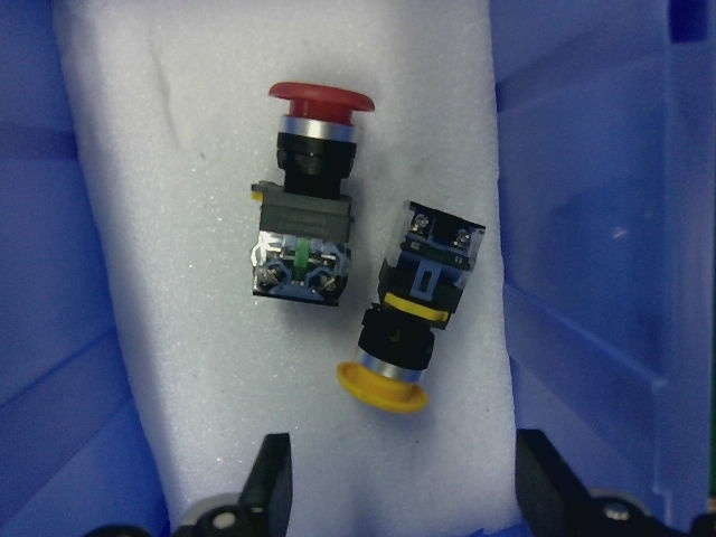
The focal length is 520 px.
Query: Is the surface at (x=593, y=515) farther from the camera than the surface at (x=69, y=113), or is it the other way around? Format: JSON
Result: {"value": "surface at (x=69, y=113)"}
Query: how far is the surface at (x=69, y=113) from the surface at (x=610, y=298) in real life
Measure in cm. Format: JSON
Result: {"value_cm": 20.8}
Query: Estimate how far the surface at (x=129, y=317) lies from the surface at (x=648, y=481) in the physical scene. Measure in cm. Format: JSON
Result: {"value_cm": 19.6}
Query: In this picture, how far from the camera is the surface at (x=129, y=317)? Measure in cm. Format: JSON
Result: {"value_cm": 22.0}
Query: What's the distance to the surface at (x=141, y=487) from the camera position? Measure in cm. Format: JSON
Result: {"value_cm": 22.7}
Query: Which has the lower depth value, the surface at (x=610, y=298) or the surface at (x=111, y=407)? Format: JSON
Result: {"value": "surface at (x=610, y=298)"}
